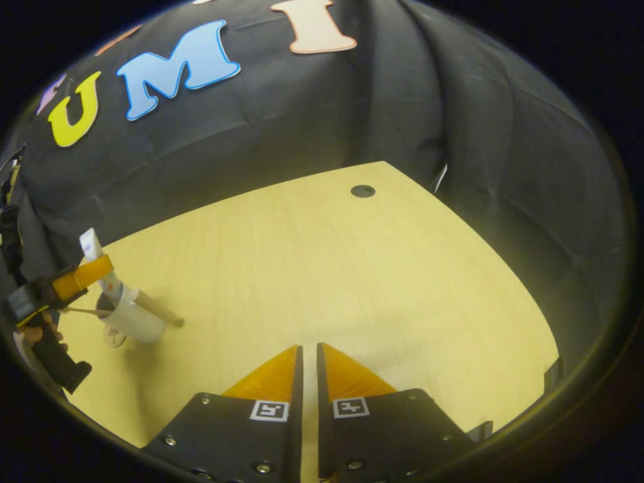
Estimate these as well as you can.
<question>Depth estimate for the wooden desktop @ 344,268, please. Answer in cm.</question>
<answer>32.5</answer>
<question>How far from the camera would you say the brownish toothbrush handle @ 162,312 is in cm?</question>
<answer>23.2</answer>
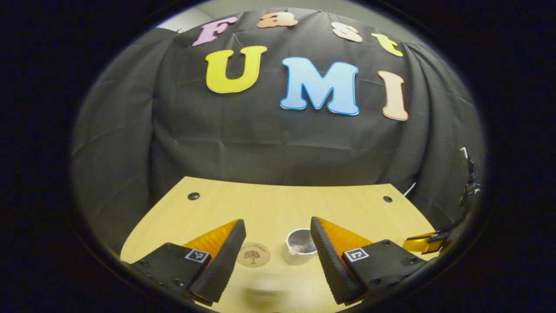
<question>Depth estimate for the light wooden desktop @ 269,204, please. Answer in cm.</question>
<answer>48.7</answer>
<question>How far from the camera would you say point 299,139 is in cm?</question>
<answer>65.5</answer>
